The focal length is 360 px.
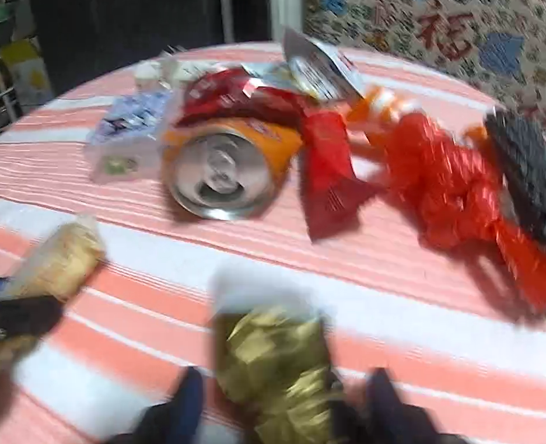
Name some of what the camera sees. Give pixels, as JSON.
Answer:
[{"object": "crumpled gold foil wrapper", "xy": [273, 359]}]

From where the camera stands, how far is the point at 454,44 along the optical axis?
56.5 centimetres

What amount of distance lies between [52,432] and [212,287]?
10.0 centimetres

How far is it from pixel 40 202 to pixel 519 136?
30.8 cm

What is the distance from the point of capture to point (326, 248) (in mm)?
176

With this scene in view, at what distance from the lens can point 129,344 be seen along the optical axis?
14.0cm

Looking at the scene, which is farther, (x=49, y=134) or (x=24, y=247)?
(x=49, y=134)

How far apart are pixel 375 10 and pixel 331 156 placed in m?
0.595

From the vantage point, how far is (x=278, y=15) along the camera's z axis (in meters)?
0.632

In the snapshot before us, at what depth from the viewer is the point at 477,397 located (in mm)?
113

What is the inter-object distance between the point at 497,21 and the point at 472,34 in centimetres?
6.0

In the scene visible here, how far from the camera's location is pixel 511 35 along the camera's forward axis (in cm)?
48.9

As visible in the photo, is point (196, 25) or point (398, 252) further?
point (196, 25)

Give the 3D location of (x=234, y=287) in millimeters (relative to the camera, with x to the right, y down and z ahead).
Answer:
(-18, 30, 160)

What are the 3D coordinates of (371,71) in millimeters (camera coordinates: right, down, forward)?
(111, -179, 379)

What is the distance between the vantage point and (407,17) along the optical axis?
22.69 inches

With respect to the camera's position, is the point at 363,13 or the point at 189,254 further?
the point at 363,13

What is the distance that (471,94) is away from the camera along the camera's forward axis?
1.154ft
